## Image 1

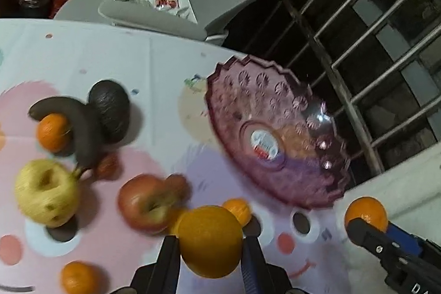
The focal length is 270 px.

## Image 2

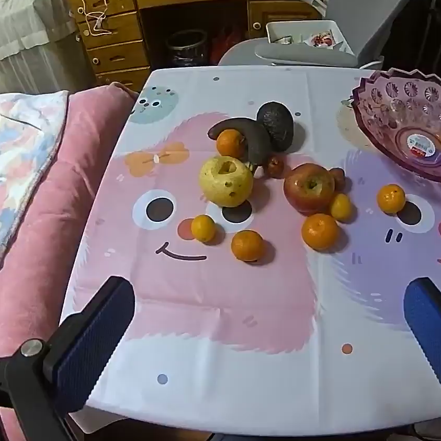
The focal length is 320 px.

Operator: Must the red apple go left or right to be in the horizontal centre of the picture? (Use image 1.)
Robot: right
